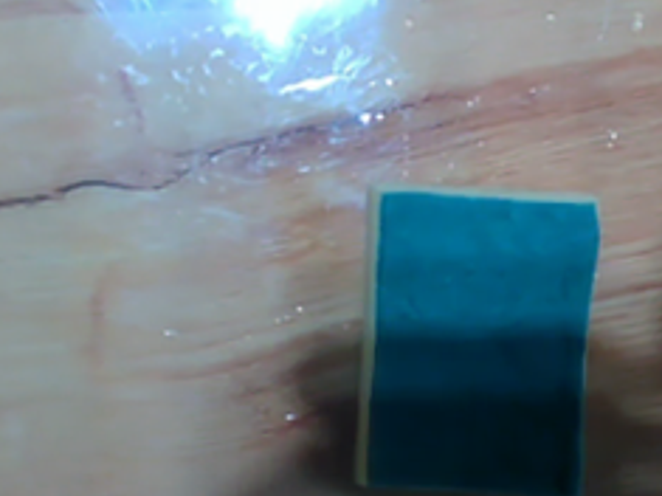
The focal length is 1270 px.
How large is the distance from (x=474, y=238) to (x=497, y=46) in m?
0.061

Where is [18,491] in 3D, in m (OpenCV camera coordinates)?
(-0.105, 0.082, 0.422)

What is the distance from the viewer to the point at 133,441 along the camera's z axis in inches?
16.59

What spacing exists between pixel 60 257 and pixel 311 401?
95 millimetres

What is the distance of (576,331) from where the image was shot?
1.376 ft

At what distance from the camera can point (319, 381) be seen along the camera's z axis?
0.422 m

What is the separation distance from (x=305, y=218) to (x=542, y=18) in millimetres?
99

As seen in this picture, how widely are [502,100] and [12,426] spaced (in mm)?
193

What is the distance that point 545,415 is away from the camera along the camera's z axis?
0.422 m

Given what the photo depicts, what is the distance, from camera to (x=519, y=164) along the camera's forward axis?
417 millimetres

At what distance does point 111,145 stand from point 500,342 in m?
0.142

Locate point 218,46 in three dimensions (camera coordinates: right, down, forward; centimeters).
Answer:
(-3.6, -6.4, 41.0)

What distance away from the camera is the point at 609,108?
0.417 meters

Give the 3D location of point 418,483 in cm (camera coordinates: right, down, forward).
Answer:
(2.9, 7.9, 42.5)

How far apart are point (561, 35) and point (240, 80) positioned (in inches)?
4.09

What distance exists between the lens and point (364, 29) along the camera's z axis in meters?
0.411

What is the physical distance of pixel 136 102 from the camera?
411 mm

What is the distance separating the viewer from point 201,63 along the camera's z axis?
0.411 m
